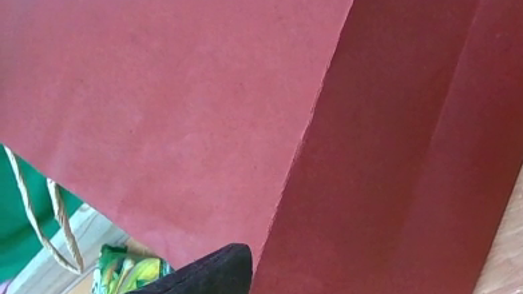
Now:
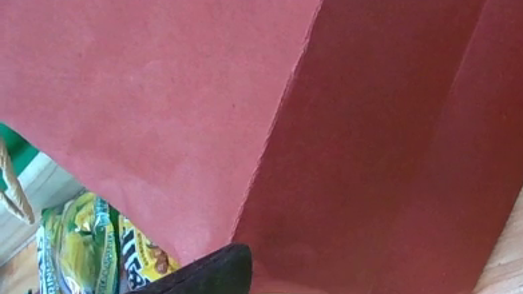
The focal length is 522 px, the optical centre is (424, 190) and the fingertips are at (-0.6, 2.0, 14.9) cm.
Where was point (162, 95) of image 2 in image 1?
[197, 161]
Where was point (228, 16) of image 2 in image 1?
[250, 98]
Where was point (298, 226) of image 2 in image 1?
[309, 262]
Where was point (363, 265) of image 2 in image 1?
out of view
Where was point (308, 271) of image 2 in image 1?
out of view
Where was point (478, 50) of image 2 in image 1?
[450, 113]
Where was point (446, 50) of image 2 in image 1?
[423, 115]
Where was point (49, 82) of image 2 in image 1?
[105, 154]
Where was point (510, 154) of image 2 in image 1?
[486, 197]
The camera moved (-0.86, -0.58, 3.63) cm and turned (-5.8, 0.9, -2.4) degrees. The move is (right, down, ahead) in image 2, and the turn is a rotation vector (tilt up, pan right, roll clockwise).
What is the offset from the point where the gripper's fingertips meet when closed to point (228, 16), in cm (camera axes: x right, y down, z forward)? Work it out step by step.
In image 1: (250, 98)
Lens distortion: small
Without the rotation = (250, 98) rotated by (5.8, -0.9, 2.4) degrees = (242, 34)
Disparity in y = 34 − 16 = 18 px
Pixels from centre = 34 − 190 = -156 px
Depth = (focal length × move down − pixels from centre × move ahead) / disparity = (522 × (-0.58) − (-156) × 3.63) / 18 = (-302.76 − (-566.28)) / 18 = 263.52 / 18 = 14.6 cm
Right of the camera = (x − centre x) × depth / focal length = (228 − 424) × 14.6 / 522 = -5.5 cm
Down from the camera = (y − centre y) × depth / focal length = (16 − 190) × 14.6 / 522 = -4.9 cm
Offset = (right, down, depth) − fingertips = (-5.5, -4.9, 14.6) − (-0.6, 2.0, 14.9) = (-4.9, -6.9, -0.3) cm
Between the fingers? no
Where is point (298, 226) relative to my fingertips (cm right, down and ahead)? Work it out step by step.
In image 1: (309, 262)
Lens distortion: small
Without the rotation = (309, 262) rotated by (5.8, -0.9, 2.4) degrees = (300, 204)
Disparity in y = 204 − 226 = -22 px
Pixels from centre = 204 − 190 = 14 px
Depth = (focal length × move down − pixels from centre × move ahead) / disparity = (522 × (-0.58) − 14 × 3.63) / (-22) = (-302.76 − 50.82) / (-22) = -353.58 / (-22) = 16.1 cm
Right of the camera = (x − centre x) × depth / focal length = (298 − 424) × 16.1 / 522 = -3.9 cm
Down from the camera = (y − centre y) × depth / focal length = (226 − 190) × 16.1 / 522 = 1.1 cm
Offset = (right, down, depth) − fingertips = (-3.9, 1.1, 16.1) − (-0.6, 2.0, 14.9) = (-3.3, -0.9, 1.2) cm
Between the fingers? maybe
